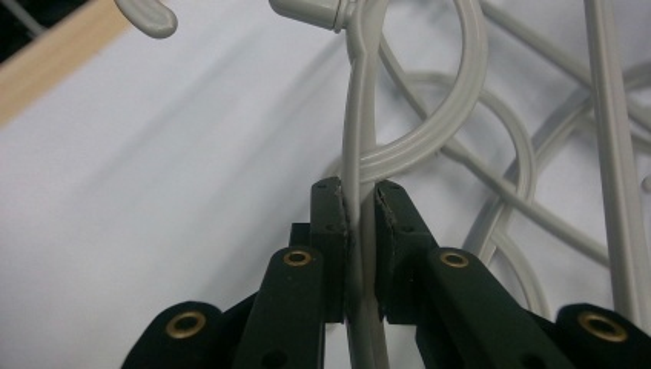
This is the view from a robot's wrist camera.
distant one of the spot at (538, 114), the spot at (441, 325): the spot at (538, 114)
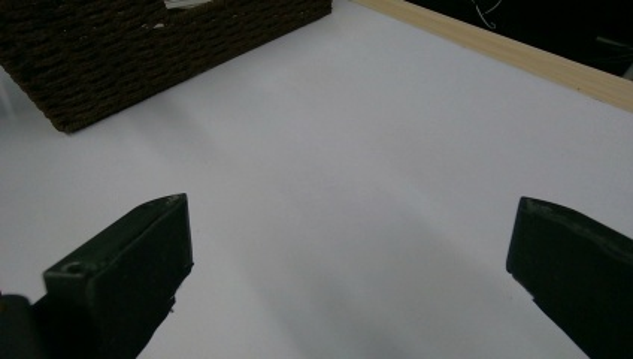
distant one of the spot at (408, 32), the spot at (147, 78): the spot at (408, 32)
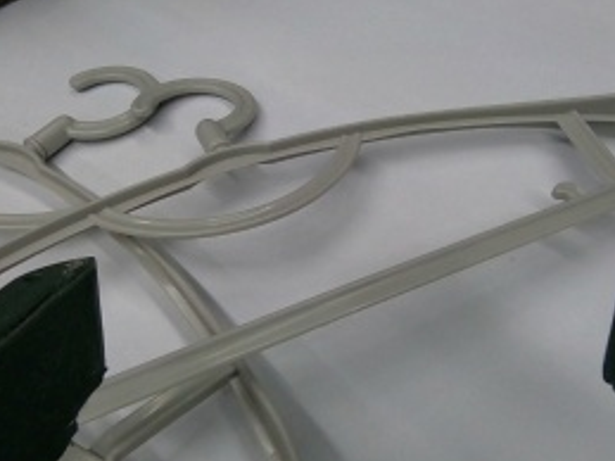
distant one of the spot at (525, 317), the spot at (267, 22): the spot at (267, 22)
